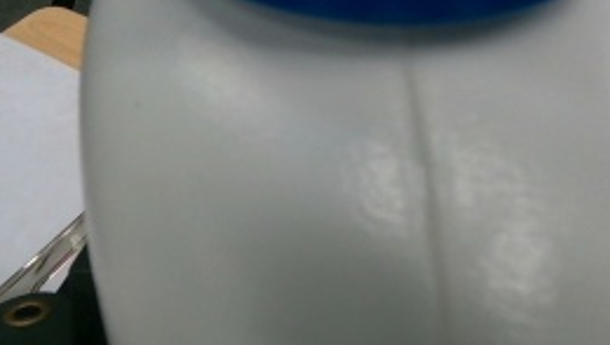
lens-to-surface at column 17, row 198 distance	31.7 centimeters
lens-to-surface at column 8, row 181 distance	32.4 centimeters
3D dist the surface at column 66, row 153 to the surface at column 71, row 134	1.9 centimeters
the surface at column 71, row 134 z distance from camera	35.6 centimeters
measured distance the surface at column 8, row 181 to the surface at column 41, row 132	4.7 centimeters
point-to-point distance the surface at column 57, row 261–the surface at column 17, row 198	12.9 centimeters
